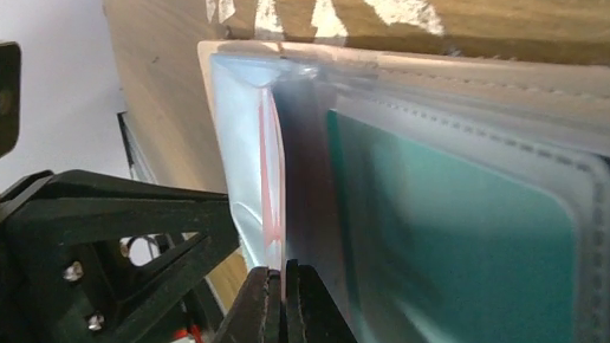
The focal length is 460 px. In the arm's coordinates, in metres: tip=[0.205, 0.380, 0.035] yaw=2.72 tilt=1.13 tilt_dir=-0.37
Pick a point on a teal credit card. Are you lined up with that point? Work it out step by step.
Teal credit card: at (462, 250)
Where the gripper would land if lowered vertically: (364, 262)
Offset right in the picture ≈ 0.023 m
Offset up in the picture ≈ 0.022 m
Picture right, in the arm's axes = (cos(yaw), sin(yaw)) = (cos(2.72), sin(2.72)) = (-0.912, 0.409)
Picture up, in the arm's axes = (-sin(yaw), cos(yaw)) = (-0.409, -0.912)
Move = offset right × picture right + offset up × picture up = 0.023 × (-0.912, 0.409) + 0.022 × (-0.409, -0.912) = (-0.030, -0.011) m
New position = tip + move = (0.205, 0.380) + (-0.030, -0.011) = (0.175, 0.369) m
Distance to move = √((-0.030)² + (-0.011)²) = 0.032 m
Lined up (within 0.02 m)? 0.032 ≥ 0.02, so no
